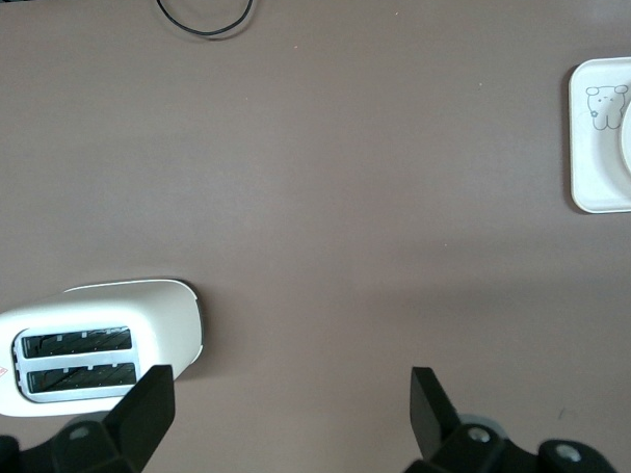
deeper object, the surface at (x=57, y=449) vs the toaster at (x=95, y=343): toaster at (x=95, y=343)
pixel of the tray: (x=594, y=152)
depth to the surface at (x=500, y=244) (mm): 598
the surface at (x=452, y=396) distance from viewpoint (mm): 611
